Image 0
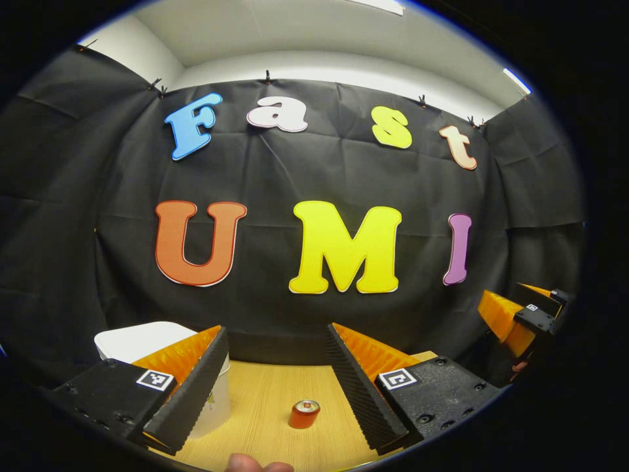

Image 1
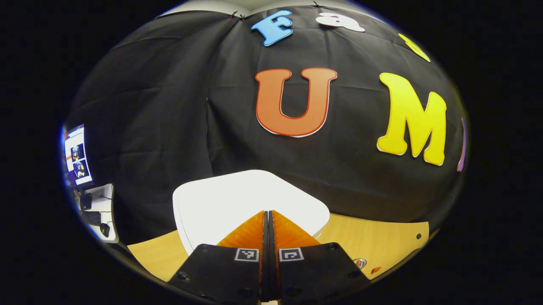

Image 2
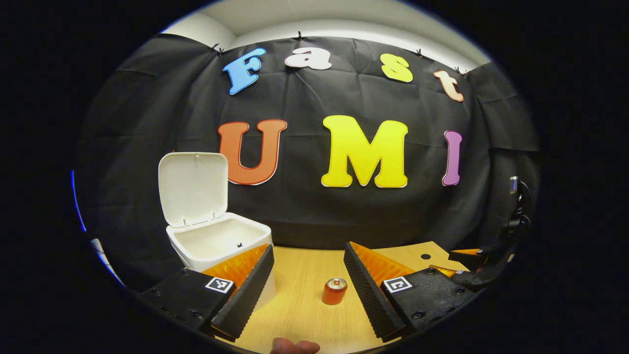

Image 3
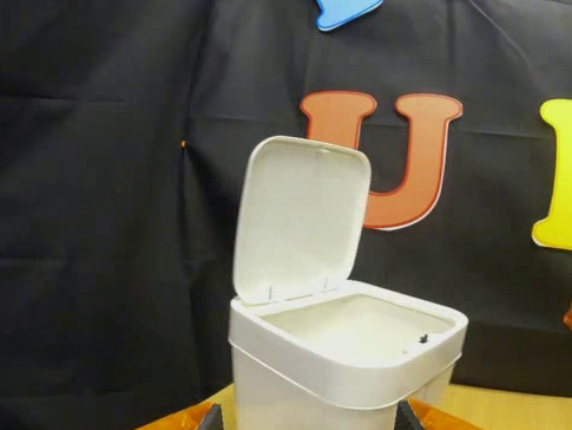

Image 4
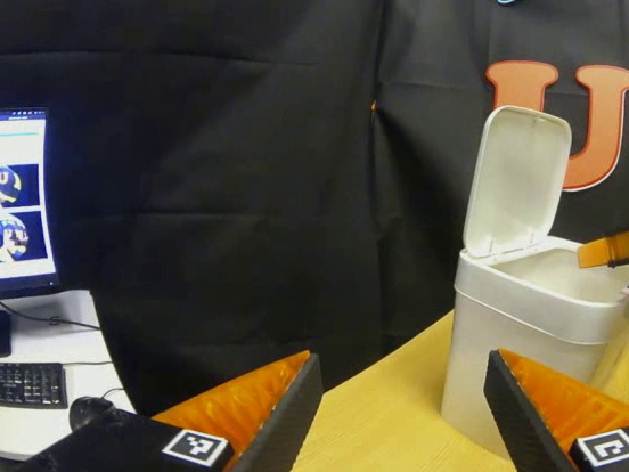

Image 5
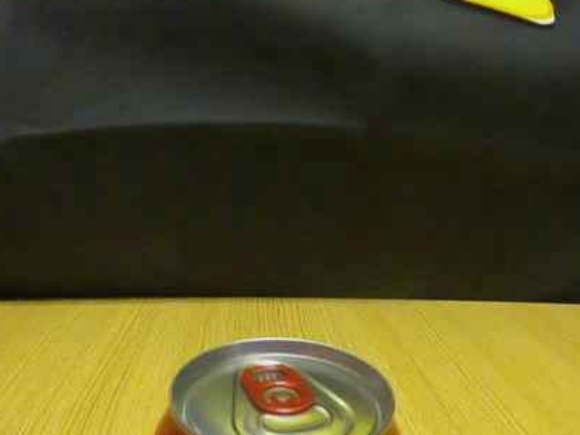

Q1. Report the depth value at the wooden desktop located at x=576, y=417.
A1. I'd say 8.8 in.

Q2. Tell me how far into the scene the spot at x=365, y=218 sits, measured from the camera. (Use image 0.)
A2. It's 23.3 in away.

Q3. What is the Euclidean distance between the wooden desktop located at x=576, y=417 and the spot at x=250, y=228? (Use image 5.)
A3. About 11.8 in apart.

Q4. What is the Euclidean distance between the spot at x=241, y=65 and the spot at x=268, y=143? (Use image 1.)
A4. 16.6 in or so.

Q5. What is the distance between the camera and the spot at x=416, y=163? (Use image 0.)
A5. 26.2 in from the camera.

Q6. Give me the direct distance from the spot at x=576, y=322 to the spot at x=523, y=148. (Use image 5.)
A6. They're about 8.1 in apart.

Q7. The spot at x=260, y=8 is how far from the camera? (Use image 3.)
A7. Roughly 30.0 in.

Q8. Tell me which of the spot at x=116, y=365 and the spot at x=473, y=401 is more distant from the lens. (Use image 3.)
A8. I'd go with the spot at x=116, y=365.

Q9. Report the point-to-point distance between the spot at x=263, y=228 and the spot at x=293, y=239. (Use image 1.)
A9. 1.2 in

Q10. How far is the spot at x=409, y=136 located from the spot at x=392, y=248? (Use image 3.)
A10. Somewhere around 9.1 in.

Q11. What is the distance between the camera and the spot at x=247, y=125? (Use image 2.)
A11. Estimated at 22.0 in.

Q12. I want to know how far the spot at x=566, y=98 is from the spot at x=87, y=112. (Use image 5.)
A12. Straight line: 16.3 in.

